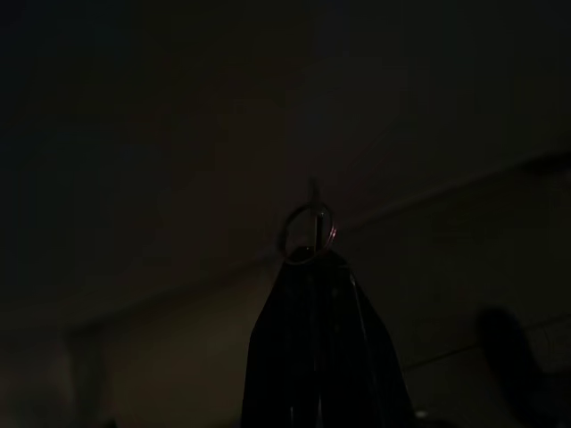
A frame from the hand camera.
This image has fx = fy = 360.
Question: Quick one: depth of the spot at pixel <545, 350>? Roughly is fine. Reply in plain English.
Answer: Along the camera's viewing axis, the spot at pixel <545, 350> is 0.59 m out.

